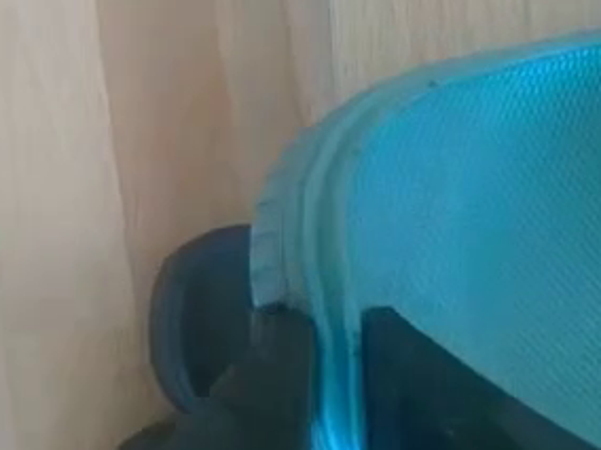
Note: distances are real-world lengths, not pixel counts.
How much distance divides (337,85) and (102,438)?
0.565ft

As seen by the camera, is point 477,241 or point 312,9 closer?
point 477,241

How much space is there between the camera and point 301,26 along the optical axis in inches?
11.63

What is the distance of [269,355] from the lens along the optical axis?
0.09 metres

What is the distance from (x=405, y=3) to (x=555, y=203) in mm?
174

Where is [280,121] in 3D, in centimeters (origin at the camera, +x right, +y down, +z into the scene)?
(-0.9, -4.3, 28.8)

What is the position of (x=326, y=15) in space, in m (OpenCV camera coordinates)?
(0.011, -0.091, 0.302)

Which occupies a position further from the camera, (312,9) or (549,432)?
(312,9)

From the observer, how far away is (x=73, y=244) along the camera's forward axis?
0.25 m

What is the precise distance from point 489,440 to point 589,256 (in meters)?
0.12

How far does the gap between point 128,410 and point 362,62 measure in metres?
0.18

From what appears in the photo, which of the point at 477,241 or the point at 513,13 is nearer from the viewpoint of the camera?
the point at 477,241

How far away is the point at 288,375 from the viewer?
0.261 feet

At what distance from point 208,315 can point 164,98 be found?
0.09m

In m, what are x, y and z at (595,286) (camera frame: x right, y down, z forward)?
(0.073, 0.015, 0.173)

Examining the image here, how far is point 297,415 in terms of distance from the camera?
7.0 centimetres

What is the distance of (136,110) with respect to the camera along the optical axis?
26.3 centimetres

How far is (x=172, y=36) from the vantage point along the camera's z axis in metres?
0.27

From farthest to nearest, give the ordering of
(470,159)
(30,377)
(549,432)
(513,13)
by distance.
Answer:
(513,13)
(30,377)
(470,159)
(549,432)

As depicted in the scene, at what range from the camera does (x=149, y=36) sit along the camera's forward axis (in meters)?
0.27

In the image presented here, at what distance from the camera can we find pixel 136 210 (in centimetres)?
25.9

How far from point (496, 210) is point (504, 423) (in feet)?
0.35

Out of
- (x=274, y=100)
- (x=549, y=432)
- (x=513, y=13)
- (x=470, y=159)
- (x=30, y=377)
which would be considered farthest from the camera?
(x=513, y=13)
